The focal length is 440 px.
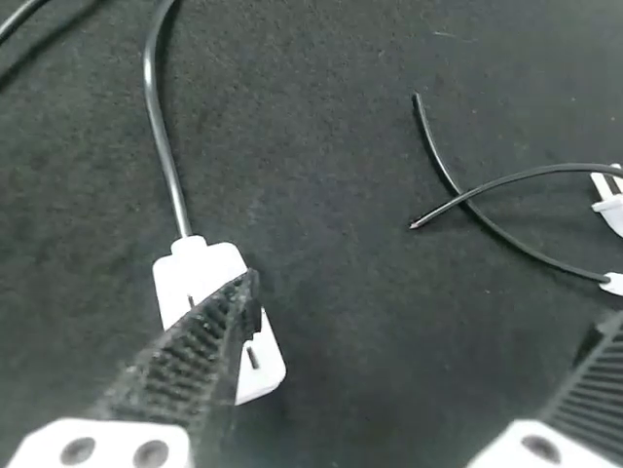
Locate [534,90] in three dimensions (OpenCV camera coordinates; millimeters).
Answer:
(129, -77, 250)

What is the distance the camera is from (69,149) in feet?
0.535

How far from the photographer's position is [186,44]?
0.642 feet

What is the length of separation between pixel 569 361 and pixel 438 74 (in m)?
0.150

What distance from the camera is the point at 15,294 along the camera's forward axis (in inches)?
5.53

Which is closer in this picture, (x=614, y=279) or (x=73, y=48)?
(x=73, y=48)

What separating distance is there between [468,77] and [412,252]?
112 millimetres

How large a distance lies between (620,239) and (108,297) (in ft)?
0.785

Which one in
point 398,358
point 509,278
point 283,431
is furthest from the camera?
point 509,278

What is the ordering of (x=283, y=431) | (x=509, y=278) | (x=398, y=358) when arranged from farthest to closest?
(x=509, y=278), (x=398, y=358), (x=283, y=431)

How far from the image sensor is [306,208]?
181mm

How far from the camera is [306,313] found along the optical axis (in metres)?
0.165

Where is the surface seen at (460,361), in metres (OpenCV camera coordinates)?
(0.061, 0.053, 0.175)

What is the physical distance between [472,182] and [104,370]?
173 millimetres

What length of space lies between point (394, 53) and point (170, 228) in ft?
0.485

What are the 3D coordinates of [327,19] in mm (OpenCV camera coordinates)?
(11, -106, 226)

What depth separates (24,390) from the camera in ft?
0.433

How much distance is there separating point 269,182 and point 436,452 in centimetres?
11.9

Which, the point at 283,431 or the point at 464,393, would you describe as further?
the point at 464,393

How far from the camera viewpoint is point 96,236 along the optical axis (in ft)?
0.506

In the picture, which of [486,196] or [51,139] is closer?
[51,139]

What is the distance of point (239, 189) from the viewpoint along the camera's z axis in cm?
17.6

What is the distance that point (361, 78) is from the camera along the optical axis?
0.217 m
